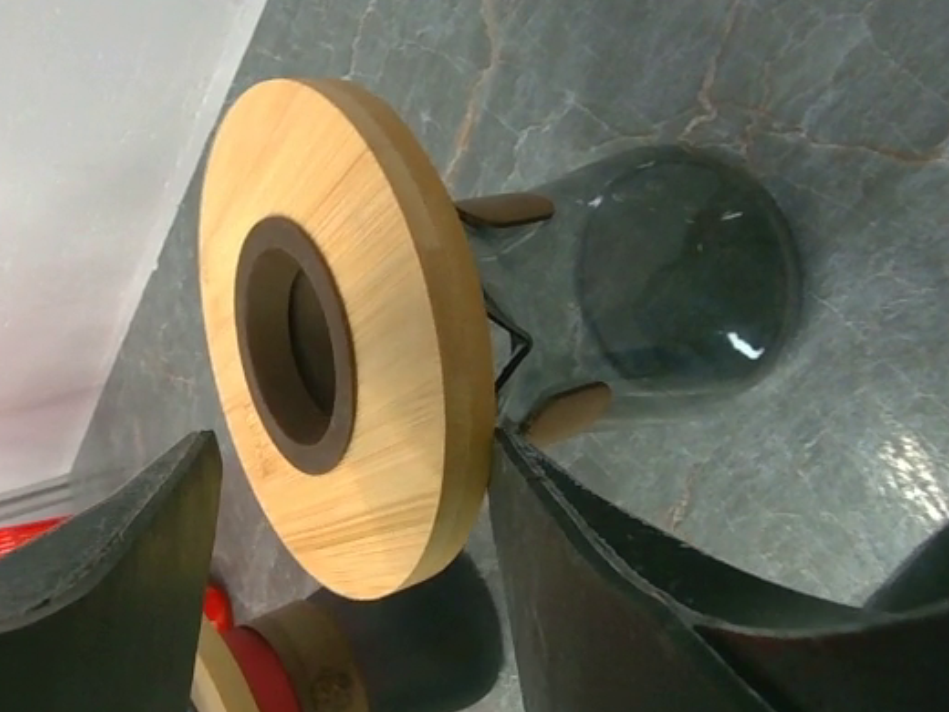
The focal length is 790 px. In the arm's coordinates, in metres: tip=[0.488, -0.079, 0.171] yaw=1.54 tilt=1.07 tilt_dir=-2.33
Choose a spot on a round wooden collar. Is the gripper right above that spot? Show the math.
Round wooden collar: pixel (347, 338)
Going straight down, the gripper lands at: (538, 399)
Error right in the picture ≈ -0.014 m
Error up in the picture ≈ 0.019 m
Picture right, in the arm's axes = (cos(yaw), sin(yaw)) = (cos(1.54), sin(1.54)) = (0.031, 1.000)
Picture up, in the arm's axes = (-sin(yaw), cos(yaw)) = (-1.000, 0.031)
Move = error right × picture right + error up × picture up = -0.014 × (0.031, 1.000) + 0.019 × (-1.000, 0.031) = (-0.019, -0.013) m
New position = tip + move = (0.488, -0.079) + (-0.019, -0.013) = (0.469, -0.092) m
Length of the move = √((-0.019)² + (-0.013)²) = 0.023 m
Lined up (within 0.02 m)? 0.023 ≥ 0.02, so no
